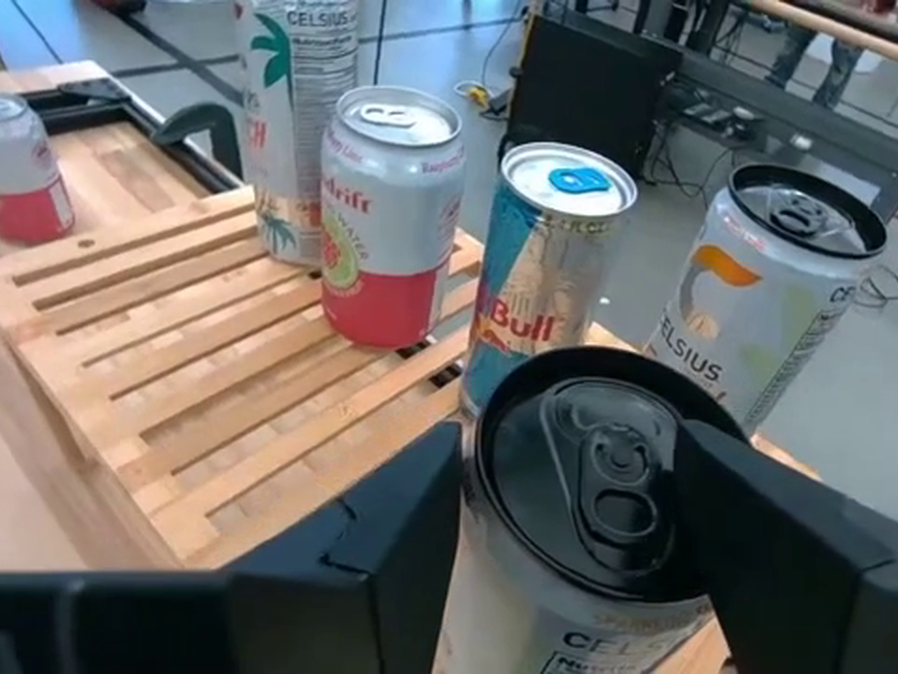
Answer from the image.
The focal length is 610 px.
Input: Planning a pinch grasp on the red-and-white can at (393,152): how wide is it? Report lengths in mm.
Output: roughly 61 millimetres
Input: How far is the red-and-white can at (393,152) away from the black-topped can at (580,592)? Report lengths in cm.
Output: They're about 21 centimetres apart.
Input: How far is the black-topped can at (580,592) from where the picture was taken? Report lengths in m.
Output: It's roughly 0.09 metres from the lens.
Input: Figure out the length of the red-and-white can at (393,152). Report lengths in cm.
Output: 13 centimetres.
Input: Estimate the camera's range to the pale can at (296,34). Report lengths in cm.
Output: That's 27 centimetres.
